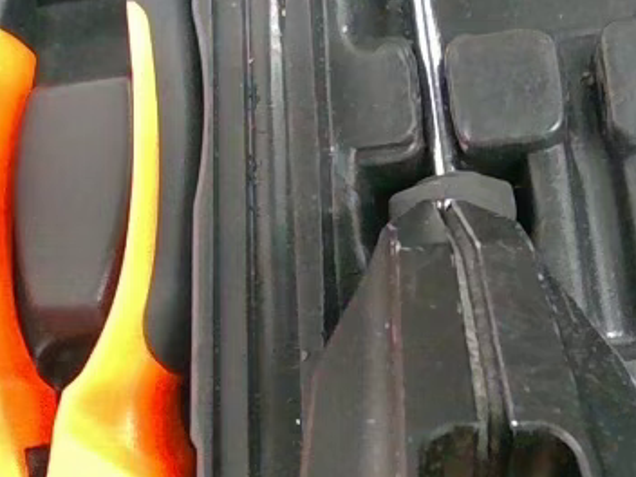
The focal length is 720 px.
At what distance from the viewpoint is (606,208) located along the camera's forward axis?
9.6cm

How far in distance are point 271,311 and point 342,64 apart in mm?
38

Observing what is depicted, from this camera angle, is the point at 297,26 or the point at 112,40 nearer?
the point at 297,26

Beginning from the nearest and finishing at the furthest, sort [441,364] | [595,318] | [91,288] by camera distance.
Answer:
1. [441,364]
2. [595,318]
3. [91,288]

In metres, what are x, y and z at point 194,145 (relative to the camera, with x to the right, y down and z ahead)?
(-0.018, -0.014, 0.107)

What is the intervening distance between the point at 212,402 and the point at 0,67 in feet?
0.230

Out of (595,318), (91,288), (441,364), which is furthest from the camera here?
(91,288)

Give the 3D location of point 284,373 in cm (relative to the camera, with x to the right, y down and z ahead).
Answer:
(-0.4, 1.7, 9.3)

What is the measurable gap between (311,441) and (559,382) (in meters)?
0.022

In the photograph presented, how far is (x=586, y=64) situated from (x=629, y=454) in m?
0.064

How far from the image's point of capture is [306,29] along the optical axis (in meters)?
0.104

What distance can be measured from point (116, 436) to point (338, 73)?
2.33 inches

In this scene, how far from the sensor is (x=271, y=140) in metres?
0.102

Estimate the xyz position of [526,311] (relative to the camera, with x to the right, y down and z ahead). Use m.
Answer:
(0.021, 0.007, 0.070)

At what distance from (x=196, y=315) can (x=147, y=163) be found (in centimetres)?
2.6

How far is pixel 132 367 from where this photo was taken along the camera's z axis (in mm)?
102

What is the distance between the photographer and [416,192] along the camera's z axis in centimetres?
9.9

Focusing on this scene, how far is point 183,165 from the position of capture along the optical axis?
10.6 cm

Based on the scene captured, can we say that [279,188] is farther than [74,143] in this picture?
No

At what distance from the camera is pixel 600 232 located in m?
0.096

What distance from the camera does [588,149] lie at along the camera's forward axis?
9.7 cm

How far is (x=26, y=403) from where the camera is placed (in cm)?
10.9
